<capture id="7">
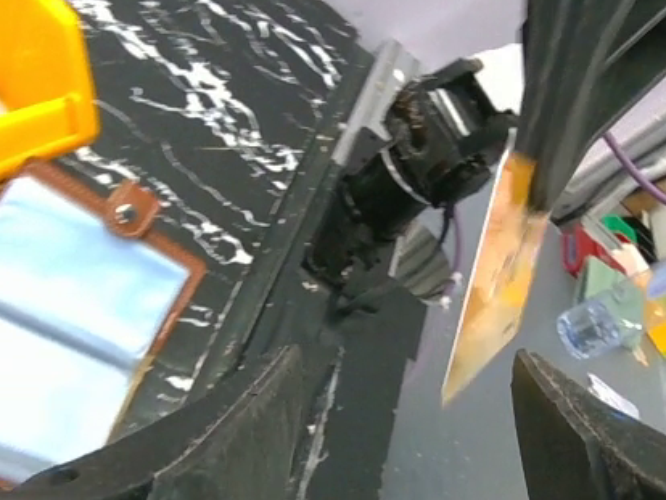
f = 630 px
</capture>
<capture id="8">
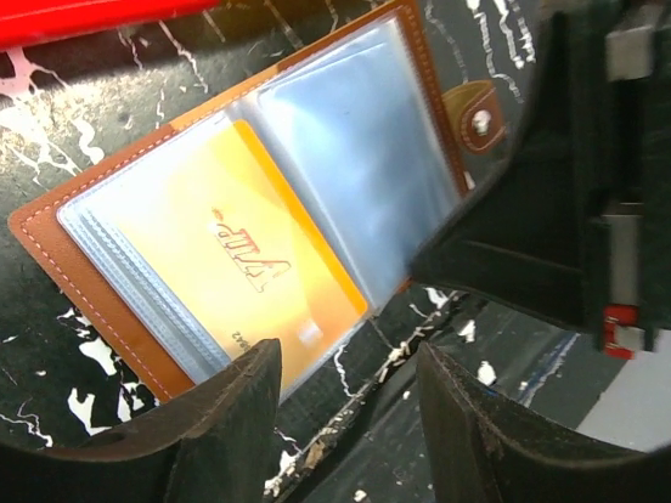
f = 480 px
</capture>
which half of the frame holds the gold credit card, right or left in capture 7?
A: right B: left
A
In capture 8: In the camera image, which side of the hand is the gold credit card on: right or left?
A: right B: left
B
